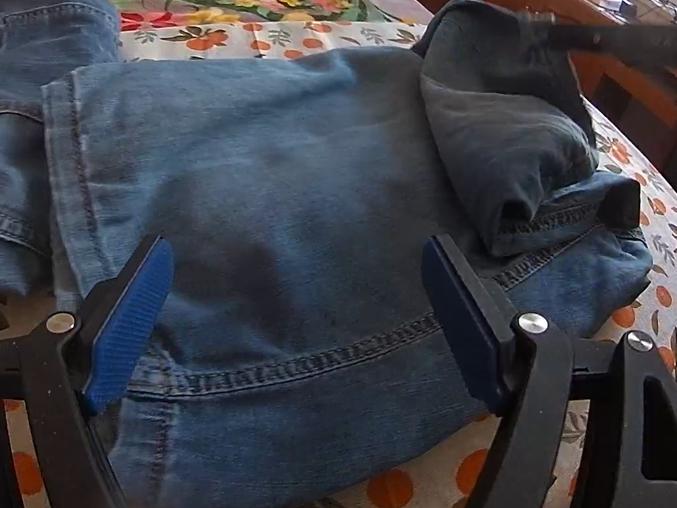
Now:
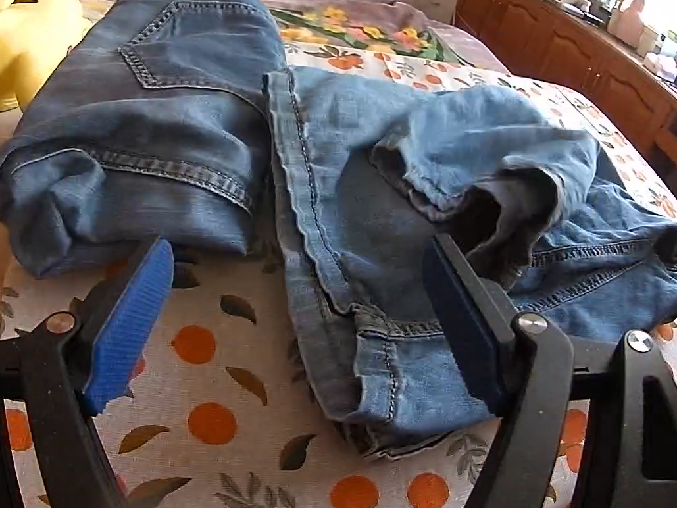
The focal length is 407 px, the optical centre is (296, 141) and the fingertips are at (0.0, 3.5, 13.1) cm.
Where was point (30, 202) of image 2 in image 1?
out of view
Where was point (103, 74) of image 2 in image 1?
out of view
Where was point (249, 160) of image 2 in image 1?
[23, 189]
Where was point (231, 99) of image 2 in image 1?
[16, 120]
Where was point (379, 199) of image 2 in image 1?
[189, 210]
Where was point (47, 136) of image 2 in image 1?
out of view
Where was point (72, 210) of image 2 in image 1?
out of view
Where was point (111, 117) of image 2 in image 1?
out of view
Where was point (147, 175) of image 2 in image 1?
out of view
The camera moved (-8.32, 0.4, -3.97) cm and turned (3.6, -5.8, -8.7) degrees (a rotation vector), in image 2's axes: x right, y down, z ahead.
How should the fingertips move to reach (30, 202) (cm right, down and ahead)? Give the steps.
Same point in image 1: out of view, so can't triangulate
Depth: about 14.1 cm
Right of the camera: about -11.0 cm
Down from the camera: about 2.5 cm
Offset = (right, down, depth) - fingertips = (-11.0, 2.5, 14.1) - (0.0, 3.5, 13.1) = (-11.0, -1.0, 1.0) cm
Between the fingers? no
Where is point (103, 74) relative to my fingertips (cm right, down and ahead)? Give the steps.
Same point in image 1: out of view, so can't triangulate
Depth: about 22.1 cm
Right of the camera: about -11.5 cm
Down from the camera: about -4.0 cm
Offset = (right, down, depth) - fingertips = (-11.5, -4.0, 22.1) - (0.0, 3.5, 13.1) = (-11.5, -7.5, 9.0) cm
Between the fingers? no
